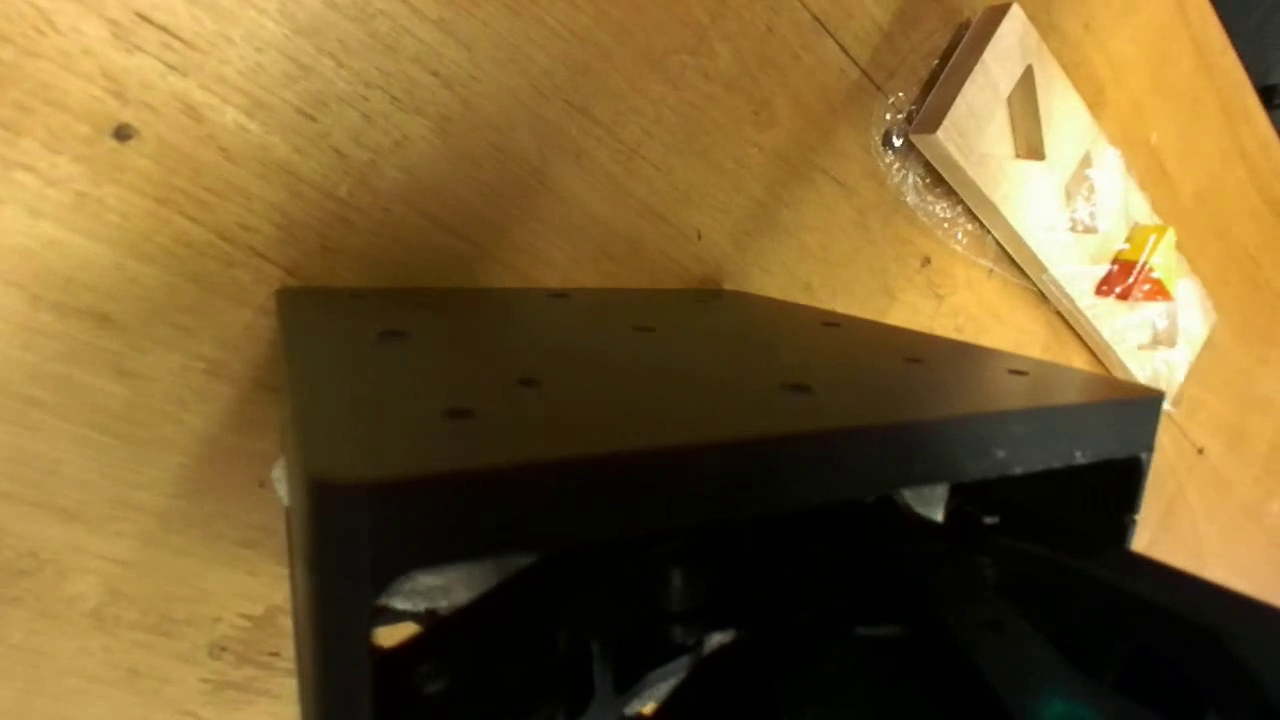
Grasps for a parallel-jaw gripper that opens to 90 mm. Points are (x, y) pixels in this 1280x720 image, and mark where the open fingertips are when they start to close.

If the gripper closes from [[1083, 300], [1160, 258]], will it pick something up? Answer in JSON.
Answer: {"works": true}

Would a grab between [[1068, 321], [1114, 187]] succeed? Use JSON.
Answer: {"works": false, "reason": "misses"}

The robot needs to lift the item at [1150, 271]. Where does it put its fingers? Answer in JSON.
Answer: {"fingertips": [[1108, 326], [1146, 194]]}

